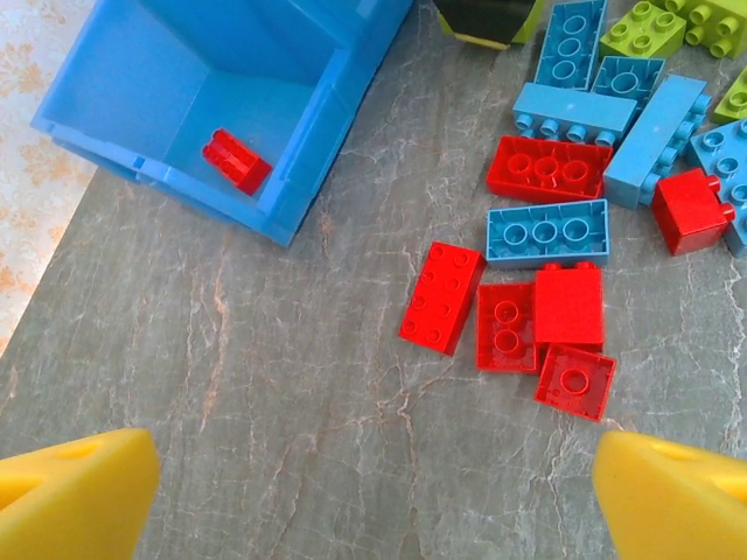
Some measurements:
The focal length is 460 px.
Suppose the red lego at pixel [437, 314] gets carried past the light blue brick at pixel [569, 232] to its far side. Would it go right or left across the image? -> Right.
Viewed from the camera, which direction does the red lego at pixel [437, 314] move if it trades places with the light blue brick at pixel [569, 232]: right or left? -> Right.
